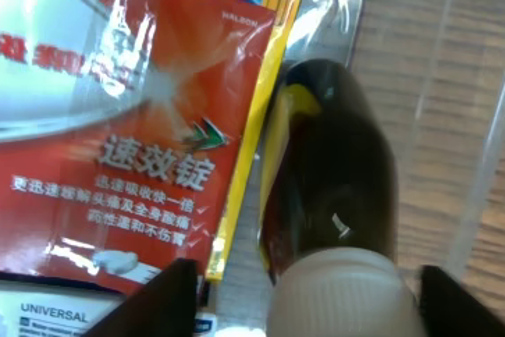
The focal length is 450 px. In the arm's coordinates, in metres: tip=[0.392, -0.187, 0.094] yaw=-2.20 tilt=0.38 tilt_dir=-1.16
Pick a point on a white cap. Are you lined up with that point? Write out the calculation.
White cap: at (342, 316)
Spot straight below the gripper: (301, 284)
Error right in the picture ≈ 0.001 m
Error up in the picture ≈ 0.007 m, ignoring height (the point only appears below the landing spot because of the viewpoint)
Picture right, in the arm's axes = (cos(yaw), sin(yaw)) = (cos(-2.20), sin(-2.20)) = (-0.589, -0.808)
Picture up, in the arm's axes = (-sin(yaw), cos(yaw)) = (0.808, -0.589)
Move = error right × picture right + error up × picture up = 0.001 × (-0.589, -0.808) + 0.007 × (0.808, -0.589) = (0.005, -0.005) m
Goal = tip + move = (0.392, -0.187) + (0.005, -0.005) = (0.397, -0.192) m
Length of the move = √(0.005² + (-0.005)²) = 0.007 m
Lined up (within 0.02 m)? 0.007 < 0.02, so yes
